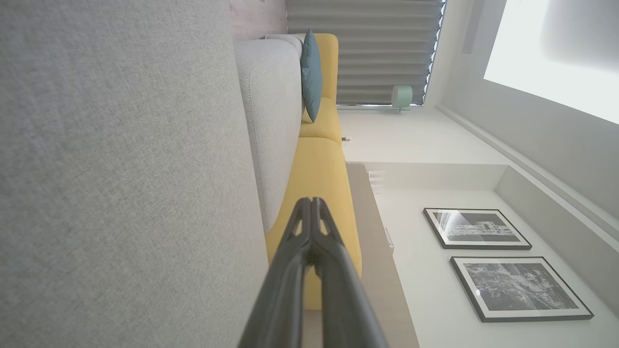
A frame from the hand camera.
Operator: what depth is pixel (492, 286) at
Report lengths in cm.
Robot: 131.6
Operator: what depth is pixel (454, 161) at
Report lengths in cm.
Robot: 211.0
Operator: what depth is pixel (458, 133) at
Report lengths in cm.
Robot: 271.8
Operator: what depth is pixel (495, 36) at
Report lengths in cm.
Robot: 248.6
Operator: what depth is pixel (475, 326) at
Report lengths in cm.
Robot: 114.6
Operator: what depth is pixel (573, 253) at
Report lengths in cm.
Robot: 142.8
